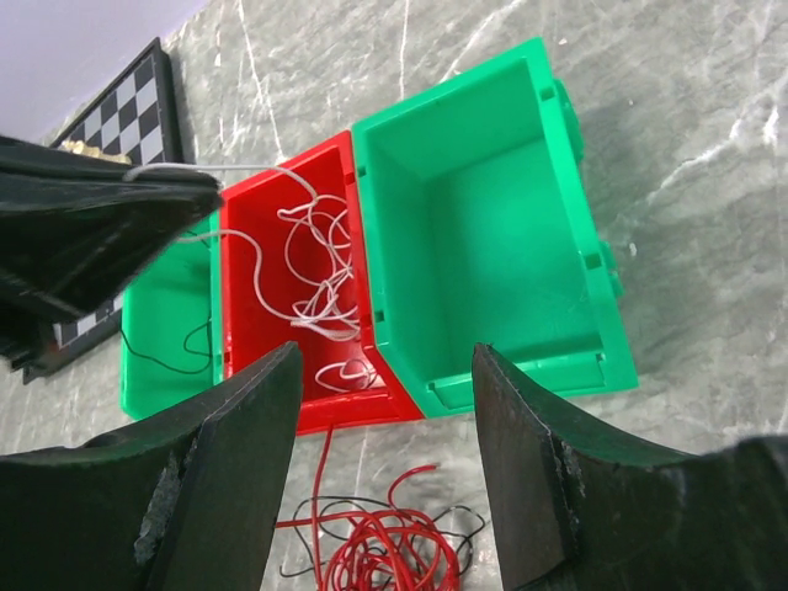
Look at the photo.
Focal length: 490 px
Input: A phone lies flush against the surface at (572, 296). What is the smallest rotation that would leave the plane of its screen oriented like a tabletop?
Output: 1 degree.
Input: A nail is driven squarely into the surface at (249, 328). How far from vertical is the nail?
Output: 86 degrees.
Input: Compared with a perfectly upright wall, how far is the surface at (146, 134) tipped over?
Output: 89 degrees.
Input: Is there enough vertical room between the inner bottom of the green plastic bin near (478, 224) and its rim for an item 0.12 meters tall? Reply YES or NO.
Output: NO.
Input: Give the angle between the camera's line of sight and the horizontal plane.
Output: 57 degrees.
